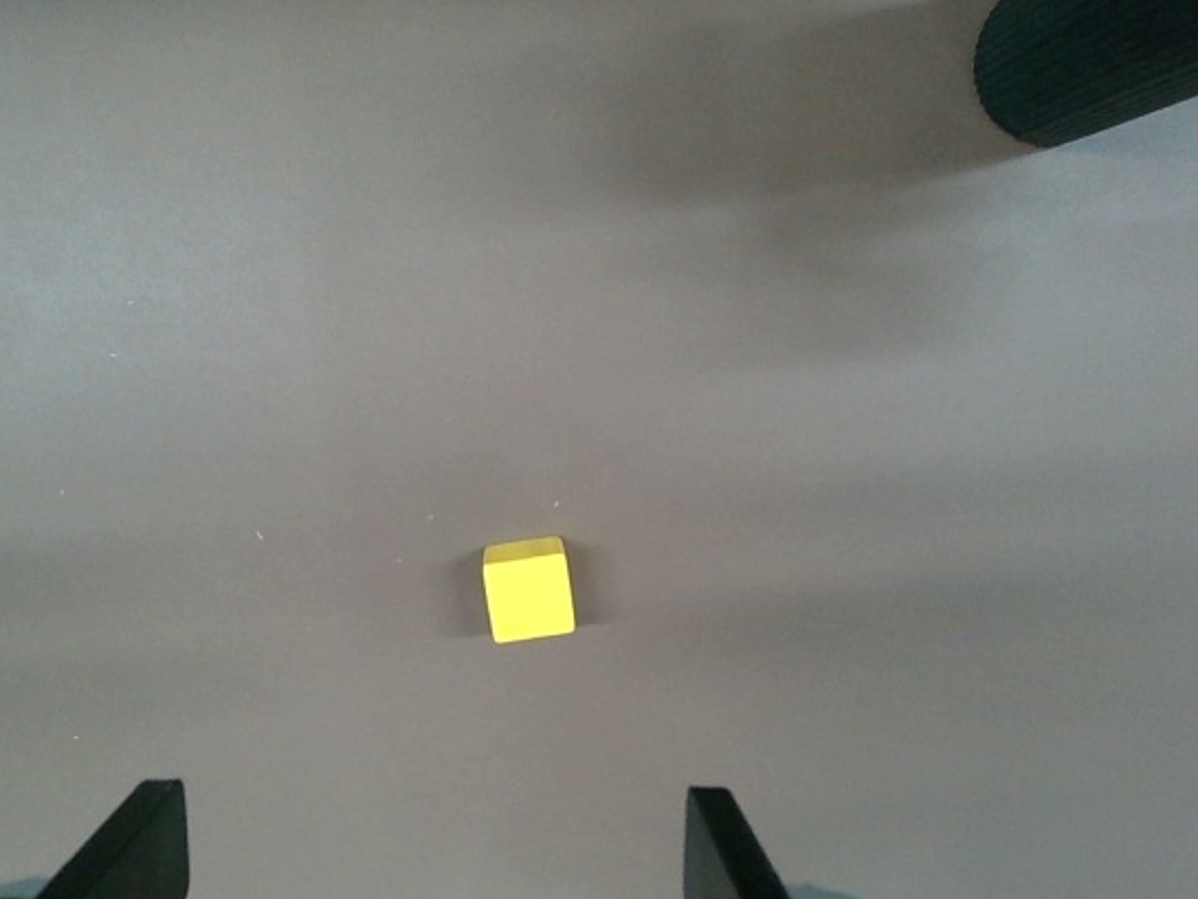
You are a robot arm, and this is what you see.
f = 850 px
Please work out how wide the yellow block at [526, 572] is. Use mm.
50 mm
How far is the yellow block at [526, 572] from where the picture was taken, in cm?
49.5 cm
